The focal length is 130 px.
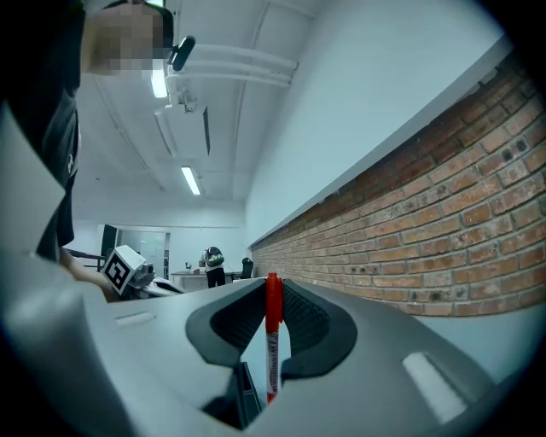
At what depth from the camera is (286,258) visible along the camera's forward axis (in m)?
1.392

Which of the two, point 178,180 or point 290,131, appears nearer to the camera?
point 290,131

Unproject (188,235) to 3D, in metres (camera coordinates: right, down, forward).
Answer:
(-2.638, 0.551, 3.515)

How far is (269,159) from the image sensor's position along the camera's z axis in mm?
1596

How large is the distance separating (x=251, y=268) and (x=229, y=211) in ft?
6.772

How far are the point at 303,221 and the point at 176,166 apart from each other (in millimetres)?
3200

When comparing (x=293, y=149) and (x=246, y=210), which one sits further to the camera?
(x=246, y=210)

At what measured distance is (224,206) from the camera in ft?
13.382

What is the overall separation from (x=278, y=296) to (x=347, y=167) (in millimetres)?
571

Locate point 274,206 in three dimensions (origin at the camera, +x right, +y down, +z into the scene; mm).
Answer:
(-9, -120, 1394)

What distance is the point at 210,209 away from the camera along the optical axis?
155.00 inches

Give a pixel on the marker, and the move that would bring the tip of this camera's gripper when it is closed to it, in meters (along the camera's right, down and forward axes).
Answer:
(273, 325), offset (0.005, 0.048, -0.007)

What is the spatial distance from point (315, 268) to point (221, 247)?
11.211 ft

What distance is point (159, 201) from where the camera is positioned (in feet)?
11.292

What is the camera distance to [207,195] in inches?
155.12

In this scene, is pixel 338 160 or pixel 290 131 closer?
pixel 338 160

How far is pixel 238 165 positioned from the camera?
8.674 feet

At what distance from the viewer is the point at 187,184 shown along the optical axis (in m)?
3.270
